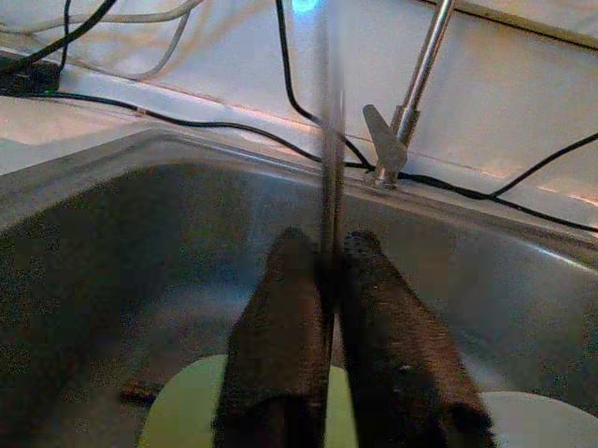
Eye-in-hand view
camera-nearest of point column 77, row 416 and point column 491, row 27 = point column 77, row 416
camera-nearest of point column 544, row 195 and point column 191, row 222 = point column 191, row 222
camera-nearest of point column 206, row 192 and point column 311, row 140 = point column 206, row 192
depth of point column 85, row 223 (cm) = 25.2
